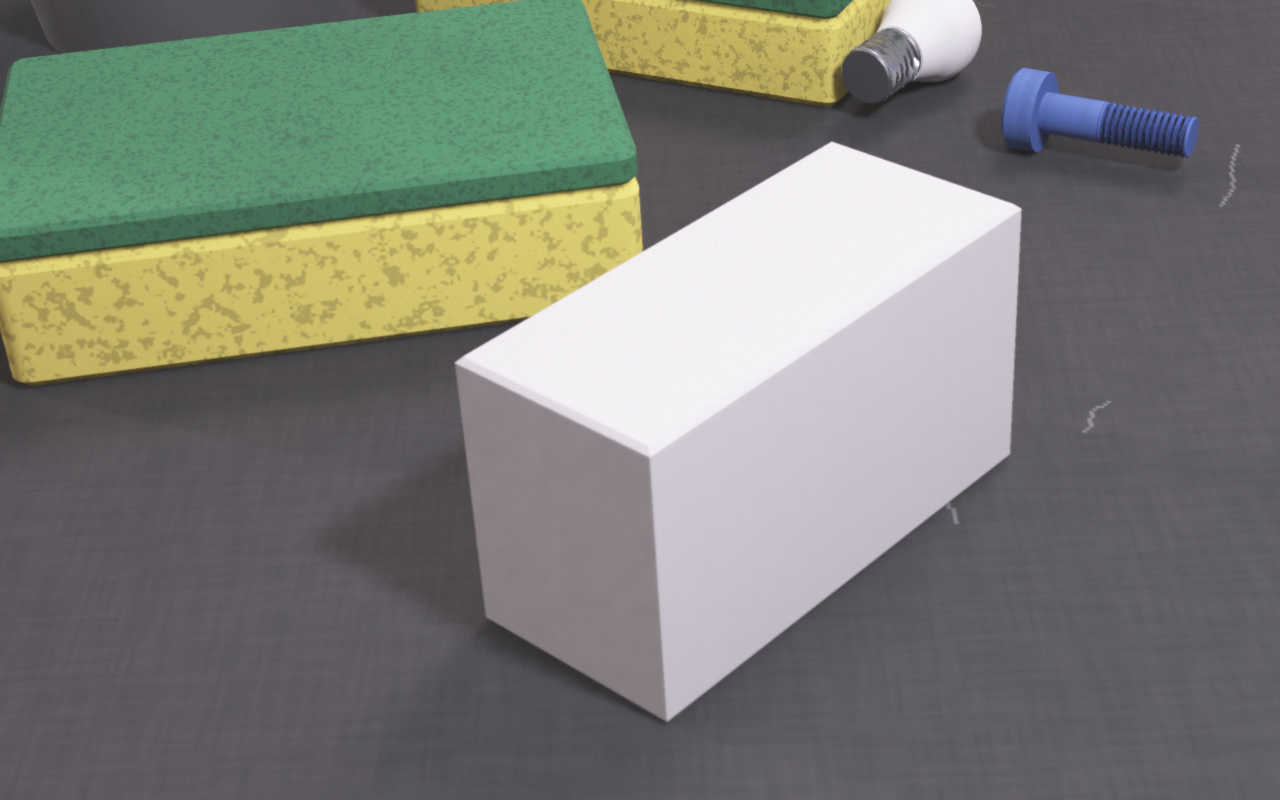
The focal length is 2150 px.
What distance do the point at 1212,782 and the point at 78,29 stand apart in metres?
0.304

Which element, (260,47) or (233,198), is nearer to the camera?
(233,198)

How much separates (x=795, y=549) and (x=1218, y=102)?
181mm

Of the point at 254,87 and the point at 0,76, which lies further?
the point at 0,76

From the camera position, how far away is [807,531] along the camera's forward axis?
29.1 centimetres

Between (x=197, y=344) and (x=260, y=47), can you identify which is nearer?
(x=197, y=344)

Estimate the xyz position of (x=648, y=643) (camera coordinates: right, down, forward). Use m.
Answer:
(0.001, 0.031, 0.276)

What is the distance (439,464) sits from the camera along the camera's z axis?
33.5 centimetres

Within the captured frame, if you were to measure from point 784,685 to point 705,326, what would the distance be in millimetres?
49

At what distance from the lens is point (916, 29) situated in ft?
1.389

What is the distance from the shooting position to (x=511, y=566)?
291 mm

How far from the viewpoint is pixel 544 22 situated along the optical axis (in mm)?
400

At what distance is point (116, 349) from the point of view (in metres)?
0.357

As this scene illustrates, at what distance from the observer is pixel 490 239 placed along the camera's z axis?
358mm

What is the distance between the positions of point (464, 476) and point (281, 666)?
0.160 feet

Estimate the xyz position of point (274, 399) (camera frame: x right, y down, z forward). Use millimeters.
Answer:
(-60, 0, 353)

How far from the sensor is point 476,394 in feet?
0.912
